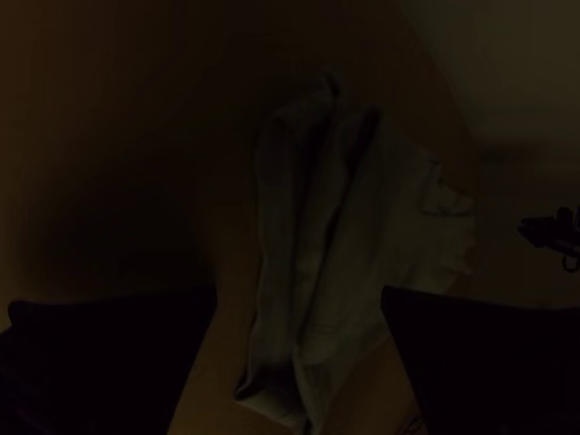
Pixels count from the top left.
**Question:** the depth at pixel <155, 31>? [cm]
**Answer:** It's 9.2 cm away.

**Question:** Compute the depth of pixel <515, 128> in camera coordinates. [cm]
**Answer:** About 60.2 cm.

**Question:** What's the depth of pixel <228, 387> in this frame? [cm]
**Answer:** 13.0 cm.

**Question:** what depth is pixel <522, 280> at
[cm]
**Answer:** I'd say 67.7 cm.

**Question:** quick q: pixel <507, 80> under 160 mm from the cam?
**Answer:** no

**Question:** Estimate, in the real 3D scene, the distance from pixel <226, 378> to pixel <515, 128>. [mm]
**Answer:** Looks like 924 mm.

